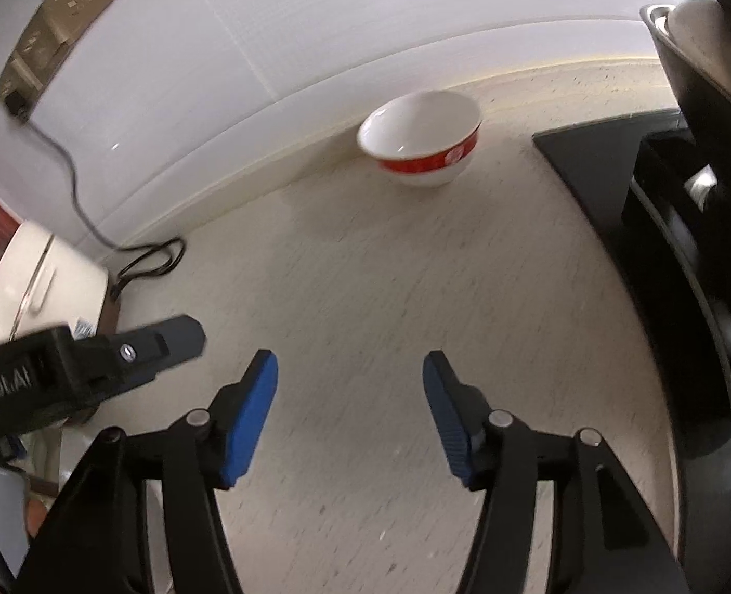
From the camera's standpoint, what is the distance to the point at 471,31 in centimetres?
21.8

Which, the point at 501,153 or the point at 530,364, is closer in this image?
the point at 530,364

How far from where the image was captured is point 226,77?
23.2 centimetres

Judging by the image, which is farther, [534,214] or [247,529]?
[534,214]

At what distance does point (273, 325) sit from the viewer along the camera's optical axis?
11.16 inches

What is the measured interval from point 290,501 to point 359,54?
381mm

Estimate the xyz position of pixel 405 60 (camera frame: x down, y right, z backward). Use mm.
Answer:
(-226, 42, -245)

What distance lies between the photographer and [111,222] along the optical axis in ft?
1.11

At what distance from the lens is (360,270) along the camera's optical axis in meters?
0.28

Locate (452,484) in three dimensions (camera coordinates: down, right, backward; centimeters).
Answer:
(11.6, 5.5, -16.9)

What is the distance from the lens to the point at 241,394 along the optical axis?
0.297 feet

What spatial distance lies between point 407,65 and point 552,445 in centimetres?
32.0

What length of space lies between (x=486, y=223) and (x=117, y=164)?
411 mm

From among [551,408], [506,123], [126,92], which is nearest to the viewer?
[551,408]

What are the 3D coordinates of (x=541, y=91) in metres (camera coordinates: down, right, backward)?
(-0.227, 0.203, -0.264)

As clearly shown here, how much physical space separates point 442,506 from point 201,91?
1.309 feet

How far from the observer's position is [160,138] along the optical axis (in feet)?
0.87

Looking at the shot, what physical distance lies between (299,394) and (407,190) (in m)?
0.21

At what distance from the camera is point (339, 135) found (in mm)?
308

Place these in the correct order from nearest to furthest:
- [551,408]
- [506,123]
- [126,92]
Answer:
1. [551,408]
2. [126,92]
3. [506,123]

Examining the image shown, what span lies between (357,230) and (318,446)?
197 millimetres

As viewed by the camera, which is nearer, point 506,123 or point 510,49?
point 510,49

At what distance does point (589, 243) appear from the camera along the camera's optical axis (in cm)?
21.2
